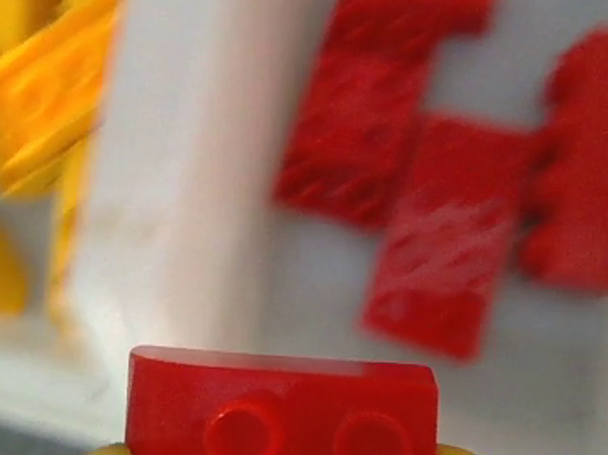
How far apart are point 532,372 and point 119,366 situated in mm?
113

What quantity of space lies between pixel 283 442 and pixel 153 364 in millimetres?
20

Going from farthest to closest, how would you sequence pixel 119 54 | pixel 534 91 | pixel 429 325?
1. pixel 534 91
2. pixel 429 325
3. pixel 119 54

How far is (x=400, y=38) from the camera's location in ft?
0.60

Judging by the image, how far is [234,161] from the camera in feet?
0.50

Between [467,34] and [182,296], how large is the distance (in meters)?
0.12

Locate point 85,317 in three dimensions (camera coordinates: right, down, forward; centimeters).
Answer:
(-4.5, 1.8, 12.8)

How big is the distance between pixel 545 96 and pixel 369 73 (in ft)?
0.18

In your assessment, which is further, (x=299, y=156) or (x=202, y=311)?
(x=299, y=156)

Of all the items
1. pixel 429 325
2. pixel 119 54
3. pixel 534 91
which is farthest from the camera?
pixel 534 91

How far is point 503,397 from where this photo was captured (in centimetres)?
17.9

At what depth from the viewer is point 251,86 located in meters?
0.15

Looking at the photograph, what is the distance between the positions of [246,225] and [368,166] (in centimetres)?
3.7

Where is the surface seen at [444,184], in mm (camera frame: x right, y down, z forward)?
(38, -11, 171)

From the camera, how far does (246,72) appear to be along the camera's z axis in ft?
0.49

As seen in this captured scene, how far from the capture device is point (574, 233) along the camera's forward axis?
0.15 metres

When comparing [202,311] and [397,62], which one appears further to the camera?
[397,62]

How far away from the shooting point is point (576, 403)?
0.17 metres

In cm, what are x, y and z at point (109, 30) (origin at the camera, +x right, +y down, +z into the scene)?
(-5.6, -5.7, 18.4)

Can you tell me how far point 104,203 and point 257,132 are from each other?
5.0 cm

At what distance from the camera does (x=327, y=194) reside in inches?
7.02

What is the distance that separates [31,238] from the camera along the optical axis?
0.22 metres
